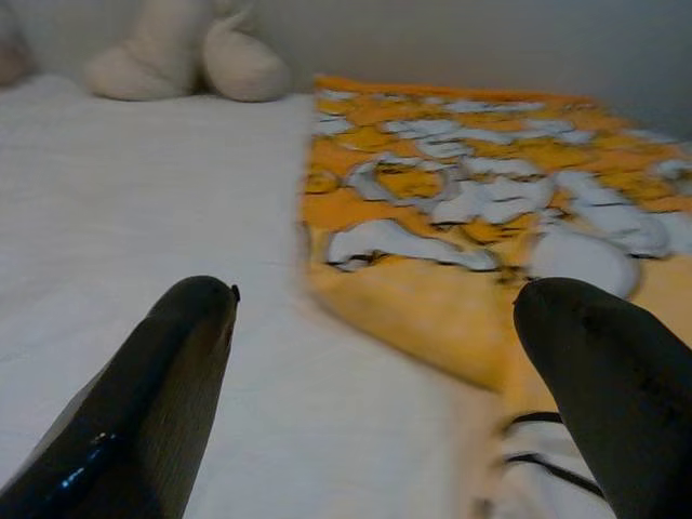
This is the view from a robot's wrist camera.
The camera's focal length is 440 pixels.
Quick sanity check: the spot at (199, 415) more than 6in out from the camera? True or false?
False.
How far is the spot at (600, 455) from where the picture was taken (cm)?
7.8cm.
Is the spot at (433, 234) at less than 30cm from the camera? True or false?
False.
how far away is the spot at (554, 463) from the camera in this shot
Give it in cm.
23.2cm.
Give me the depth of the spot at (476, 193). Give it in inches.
23.2in.
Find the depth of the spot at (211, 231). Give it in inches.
19.5in.
